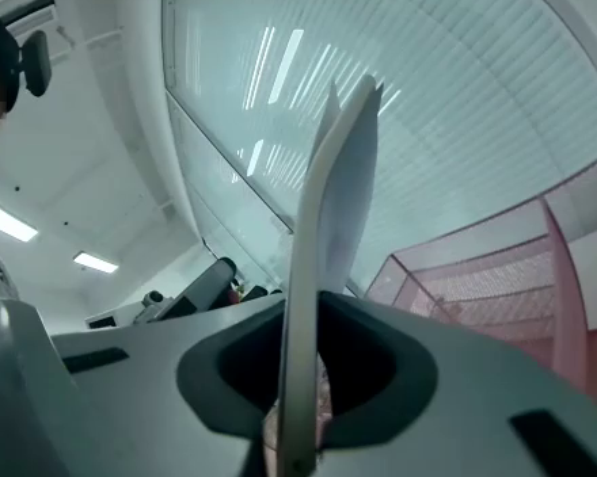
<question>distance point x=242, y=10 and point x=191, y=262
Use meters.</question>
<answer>4.701 meters</answer>
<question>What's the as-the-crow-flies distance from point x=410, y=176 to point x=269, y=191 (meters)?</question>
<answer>0.617 meters</answer>
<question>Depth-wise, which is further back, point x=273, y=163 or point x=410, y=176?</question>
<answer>point x=273, y=163</answer>
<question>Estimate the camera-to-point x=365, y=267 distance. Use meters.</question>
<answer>0.815 meters</answer>
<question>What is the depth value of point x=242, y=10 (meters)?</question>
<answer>0.343 meters</answer>
